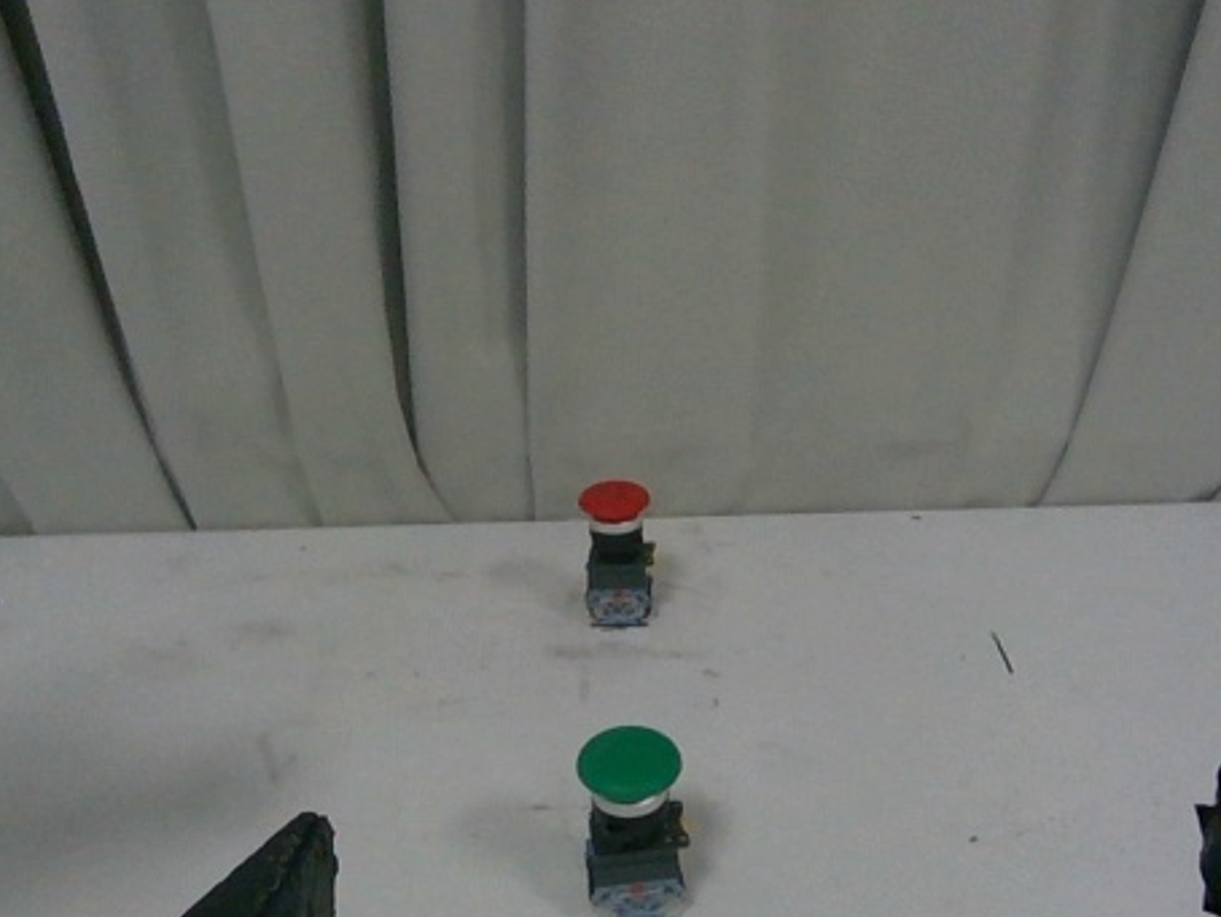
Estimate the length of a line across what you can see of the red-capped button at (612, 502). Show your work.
Actual size ≈ 3.7 cm
Opposite edges: (579, 502), (649, 502)
Size in the image = 649 - 579 = 70 px
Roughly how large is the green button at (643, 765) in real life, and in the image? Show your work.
Actual size ≈ 3.8 cm
Opposite edges: (579, 765), (681, 765)
Size in the image = 681 - 579 = 102 px
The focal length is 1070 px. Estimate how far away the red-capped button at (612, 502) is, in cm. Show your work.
Depth = focal length × actual size / size in the image = 1070 × 3.7 / 70 = 56.6 cm
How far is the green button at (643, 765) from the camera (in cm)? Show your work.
Depth = focal length × actual size / size in the image = 1070 × 3.8 / 102 = 39.9 cm
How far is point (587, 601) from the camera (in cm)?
60.2
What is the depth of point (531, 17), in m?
0.519
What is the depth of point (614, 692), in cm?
55.4
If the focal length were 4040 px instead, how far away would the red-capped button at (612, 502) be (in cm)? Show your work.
Depth = focal length × actual size / size in the image = 4040 × 3.7 / 70 = 213.5 cm
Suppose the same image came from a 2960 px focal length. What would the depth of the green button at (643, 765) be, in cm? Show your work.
Depth = focal length × actual size / size in the image = 2960 × 3.8 / 102 = 110.3 cm
